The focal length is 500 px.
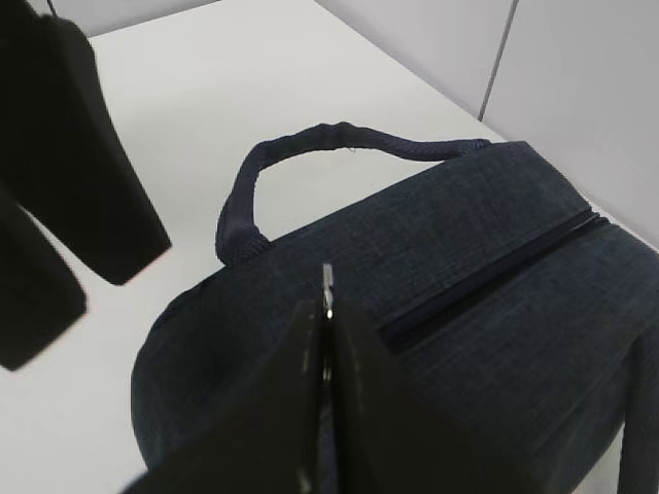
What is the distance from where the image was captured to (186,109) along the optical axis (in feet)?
1.861

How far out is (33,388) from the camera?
0.353m

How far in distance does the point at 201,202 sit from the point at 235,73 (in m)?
0.217

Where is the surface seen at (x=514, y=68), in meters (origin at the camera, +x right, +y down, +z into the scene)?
(0.182, -0.159, 0.507)

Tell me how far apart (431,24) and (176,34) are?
0.333 metres

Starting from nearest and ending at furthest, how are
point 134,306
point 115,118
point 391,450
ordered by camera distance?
point 391,450 < point 134,306 < point 115,118

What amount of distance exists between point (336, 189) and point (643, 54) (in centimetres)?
27.5

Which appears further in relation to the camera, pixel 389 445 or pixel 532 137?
pixel 532 137

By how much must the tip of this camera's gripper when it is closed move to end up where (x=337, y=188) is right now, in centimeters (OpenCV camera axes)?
(0.6, -6.4, 37.4)

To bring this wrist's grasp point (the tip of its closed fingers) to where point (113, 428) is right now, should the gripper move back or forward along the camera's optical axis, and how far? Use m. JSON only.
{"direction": "forward", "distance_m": 0.216}

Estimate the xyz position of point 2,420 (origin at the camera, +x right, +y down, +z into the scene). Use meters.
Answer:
(-0.219, 0.128, 0.338)

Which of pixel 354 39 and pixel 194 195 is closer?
pixel 194 195

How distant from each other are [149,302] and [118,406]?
0.274 feet

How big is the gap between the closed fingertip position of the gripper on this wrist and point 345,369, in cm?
3.4

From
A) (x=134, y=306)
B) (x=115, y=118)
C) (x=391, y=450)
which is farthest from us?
(x=115, y=118)

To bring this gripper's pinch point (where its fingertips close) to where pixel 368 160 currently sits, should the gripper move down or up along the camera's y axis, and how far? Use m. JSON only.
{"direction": "up", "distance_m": 0.097}

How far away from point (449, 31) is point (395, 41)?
98 millimetres

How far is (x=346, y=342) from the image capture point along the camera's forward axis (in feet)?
0.310

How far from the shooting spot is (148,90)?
58.9 centimetres

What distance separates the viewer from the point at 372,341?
95 millimetres

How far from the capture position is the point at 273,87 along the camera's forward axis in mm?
602

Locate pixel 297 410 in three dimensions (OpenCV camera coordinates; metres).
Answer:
(-0.005, 0.027, 0.075)

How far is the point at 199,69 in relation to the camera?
0.620 metres

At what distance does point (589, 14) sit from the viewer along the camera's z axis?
1.380 feet

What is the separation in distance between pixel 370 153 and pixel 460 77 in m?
0.146

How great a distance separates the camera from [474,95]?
1.856ft
